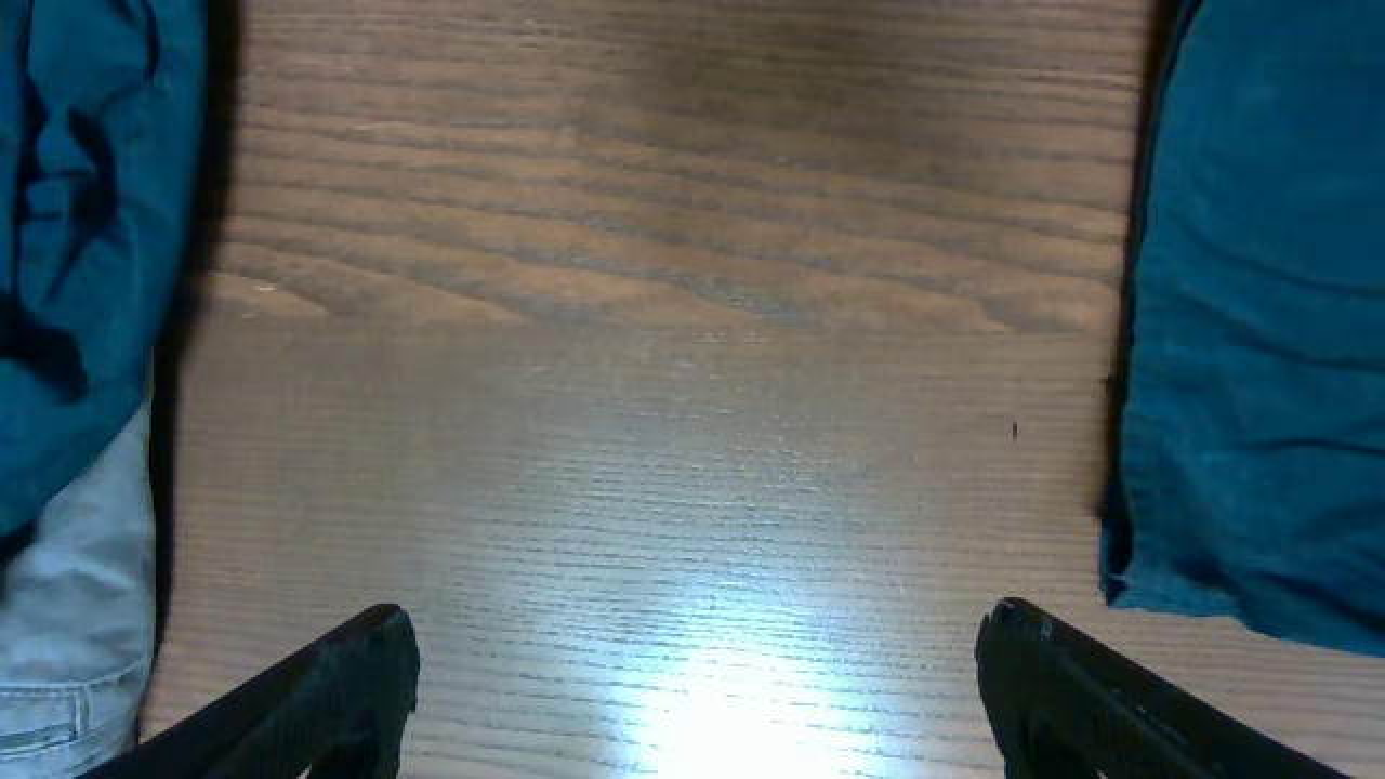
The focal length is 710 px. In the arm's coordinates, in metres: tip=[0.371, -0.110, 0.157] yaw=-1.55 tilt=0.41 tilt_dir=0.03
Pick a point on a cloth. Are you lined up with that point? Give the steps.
Cloth: at (74, 570)
Where the gripper would land: (697, 462)
Error right in the image ≈ -0.215 m
Error up in the image ≈ -0.037 m
Image right, in the arm's axes = (cos(yaw), sin(yaw)) = (cos(-1.55), sin(-1.55)) = (0.021, -1.000)
Image up, in the arm's axes = (-sin(yaw), cos(yaw)) = (1.000, 0.021)
Move = error right × image right + error up × image up = -0.215 × (0.021, -1.000) + (-0.037) × (1.000, 0.021) = (-0.042, 0.214) m
Target = tip + move = (0.371, -0.110) + (-0.042, 0.214) = (0.329, 0.104) m
Length of the move = √((-0.042)² + 0.214²) = 0.218 m
Lined up (within 0.02 m)? 0.218 ≥ 0.02, so no
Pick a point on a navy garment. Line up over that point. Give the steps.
Navy garment: at (102, 57)
Where the gripper would land: (697, 462)
Error right in the image ≈ -0.194 m
Error up in the image ≈ 0.134 m
Image right, in the arm's axes = (cos(yaw), sin(yaw)) = (cos(-1.55), sin(-1.55)) = (0.021, -1.000)
Image up, in the arm's axes = (-sin(yaw), cos(yaw)) = (1.000, 0.021)
Move = error right × image right + error up × image up = -0.194 × (0.021, -1.000) + 0.134 × (1.000, 0.021) = (0.130, 0.197) m
Target = tip + move = (0.371, -0.110) + (0.130, 0.197) = (0.501, 0.087) m
Length of the move = √(0.130² + 0.197²) = 0.236 m
Lined up before the move (within 0.02 m)? 0.236 ≥ 0.02, so no
